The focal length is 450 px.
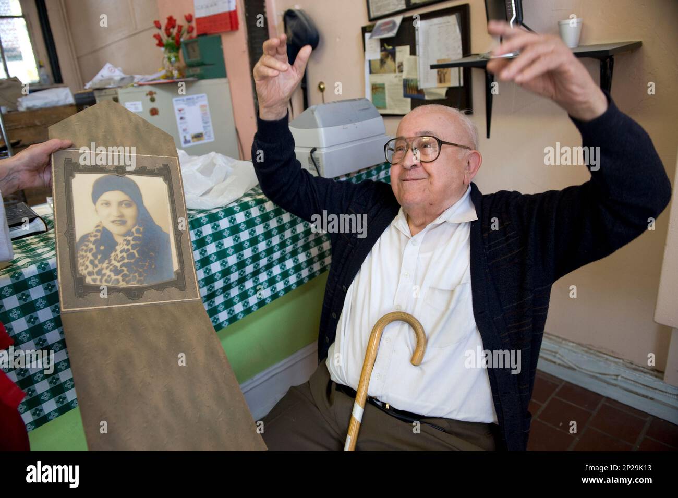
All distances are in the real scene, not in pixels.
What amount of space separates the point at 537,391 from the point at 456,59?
1604 millimetres

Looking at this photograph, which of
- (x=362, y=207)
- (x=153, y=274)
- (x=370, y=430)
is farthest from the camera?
(x=362, y=207)

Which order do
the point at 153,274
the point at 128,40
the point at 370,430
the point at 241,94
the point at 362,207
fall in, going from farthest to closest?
the point at 128,40, the point at 241,94, the point at 362,207, the point at 370,430, the point at 153,274

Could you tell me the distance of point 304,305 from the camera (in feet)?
6.34

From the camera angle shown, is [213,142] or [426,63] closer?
[426,63]

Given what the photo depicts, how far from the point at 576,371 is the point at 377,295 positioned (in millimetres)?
1313

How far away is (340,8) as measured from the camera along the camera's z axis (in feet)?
8.56

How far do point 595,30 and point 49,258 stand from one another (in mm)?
1978

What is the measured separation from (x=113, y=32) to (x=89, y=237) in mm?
4977

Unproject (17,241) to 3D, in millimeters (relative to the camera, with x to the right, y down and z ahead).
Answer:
(-945, -23, 1322)

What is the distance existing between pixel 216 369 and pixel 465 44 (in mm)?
1825

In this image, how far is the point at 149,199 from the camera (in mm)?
1081

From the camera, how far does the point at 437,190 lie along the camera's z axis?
129 cm

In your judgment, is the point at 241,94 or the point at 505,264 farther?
the point at 241,94

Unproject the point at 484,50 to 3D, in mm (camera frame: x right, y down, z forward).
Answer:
(652, -893, 2021)

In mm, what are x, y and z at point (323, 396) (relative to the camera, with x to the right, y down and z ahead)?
(-47, 448, 1367)

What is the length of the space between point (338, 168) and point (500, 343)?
0.95 metres

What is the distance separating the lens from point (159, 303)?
1014 millimetres

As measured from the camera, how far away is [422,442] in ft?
3.85

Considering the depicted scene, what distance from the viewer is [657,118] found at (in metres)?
1.61

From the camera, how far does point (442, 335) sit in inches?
48.2

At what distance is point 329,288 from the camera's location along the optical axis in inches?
58.9
